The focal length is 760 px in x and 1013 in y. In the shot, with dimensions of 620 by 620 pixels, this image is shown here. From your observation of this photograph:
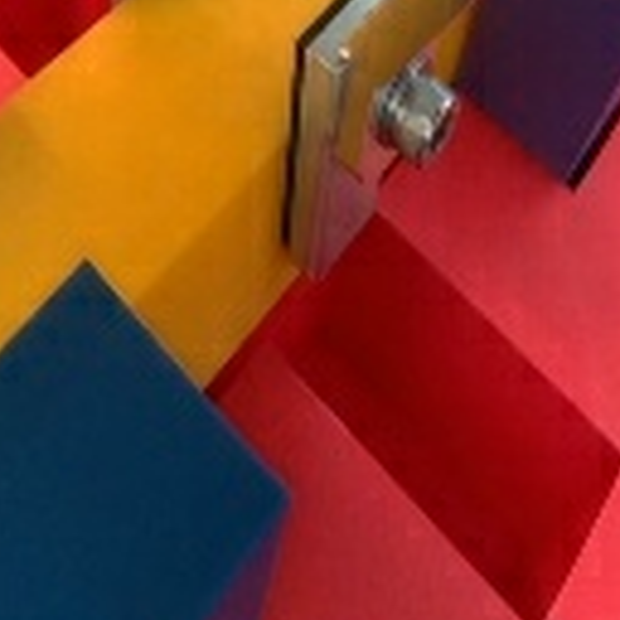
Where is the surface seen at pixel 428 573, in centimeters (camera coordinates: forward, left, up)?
(13.6, -2.0, -3.4)

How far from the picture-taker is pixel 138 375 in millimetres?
80

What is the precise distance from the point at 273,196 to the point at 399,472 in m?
0.09

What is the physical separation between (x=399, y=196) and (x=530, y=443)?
48 millimetres

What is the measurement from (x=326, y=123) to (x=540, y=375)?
0.224ft

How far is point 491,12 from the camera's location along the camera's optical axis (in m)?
0.16

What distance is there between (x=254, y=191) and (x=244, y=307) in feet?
0.06

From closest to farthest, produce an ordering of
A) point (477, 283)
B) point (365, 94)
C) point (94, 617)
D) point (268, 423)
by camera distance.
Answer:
point (94, 617) → point (365, 94) → point (268, 423) → point (477, 283)

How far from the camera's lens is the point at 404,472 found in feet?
0.63

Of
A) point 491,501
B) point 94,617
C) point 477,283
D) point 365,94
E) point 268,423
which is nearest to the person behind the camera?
point 94,617

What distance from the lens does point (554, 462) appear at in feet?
0.55

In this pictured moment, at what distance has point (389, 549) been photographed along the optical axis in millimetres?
136

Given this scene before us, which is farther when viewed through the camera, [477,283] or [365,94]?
[477,283]

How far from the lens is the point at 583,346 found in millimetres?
160

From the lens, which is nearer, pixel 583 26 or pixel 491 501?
pixel 583 26

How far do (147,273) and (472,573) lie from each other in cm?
7.1

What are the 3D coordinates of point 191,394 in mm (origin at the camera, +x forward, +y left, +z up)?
(80, 13, -7)

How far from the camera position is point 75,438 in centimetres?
7.6

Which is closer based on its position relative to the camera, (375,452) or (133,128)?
(133,128)

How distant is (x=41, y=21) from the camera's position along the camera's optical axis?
205mm

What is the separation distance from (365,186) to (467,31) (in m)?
0.05

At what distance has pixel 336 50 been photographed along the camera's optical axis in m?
0.11

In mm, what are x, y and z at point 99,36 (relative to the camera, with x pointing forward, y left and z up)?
(123, 35, 35)
